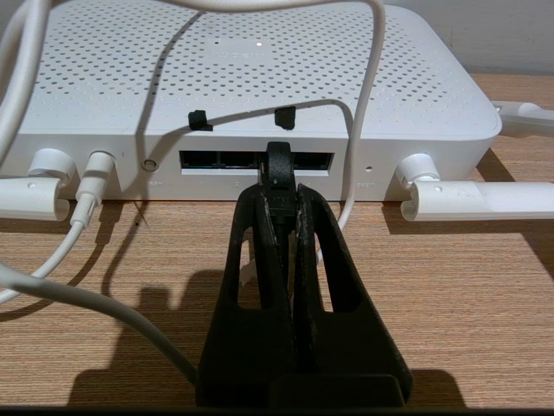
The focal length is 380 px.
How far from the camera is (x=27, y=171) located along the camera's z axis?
12.8cm

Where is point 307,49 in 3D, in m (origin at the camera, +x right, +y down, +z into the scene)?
(0.014, -0.073, 0.176)

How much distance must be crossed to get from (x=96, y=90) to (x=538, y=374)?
0.184m

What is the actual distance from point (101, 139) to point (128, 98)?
0.074 feet

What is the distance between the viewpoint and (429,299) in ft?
0.454

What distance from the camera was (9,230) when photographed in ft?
0.447

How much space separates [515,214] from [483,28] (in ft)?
0.638

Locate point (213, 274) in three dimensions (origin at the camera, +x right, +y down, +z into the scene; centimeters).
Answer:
(-2.3, 2.4, 13.5)

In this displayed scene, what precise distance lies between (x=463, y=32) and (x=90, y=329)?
11.59 inches

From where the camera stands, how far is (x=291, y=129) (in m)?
0.140

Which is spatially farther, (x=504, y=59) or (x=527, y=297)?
(x=504, y=59)

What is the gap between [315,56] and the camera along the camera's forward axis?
0.172 metres

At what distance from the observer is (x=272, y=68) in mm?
164

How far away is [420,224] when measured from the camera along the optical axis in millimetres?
163

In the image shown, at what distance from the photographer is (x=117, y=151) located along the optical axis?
0.135 metres

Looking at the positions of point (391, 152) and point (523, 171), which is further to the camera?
point (523, 171)

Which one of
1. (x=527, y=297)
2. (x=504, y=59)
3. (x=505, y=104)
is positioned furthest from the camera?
(x=504, y=59)

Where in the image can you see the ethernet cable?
(277, 167)
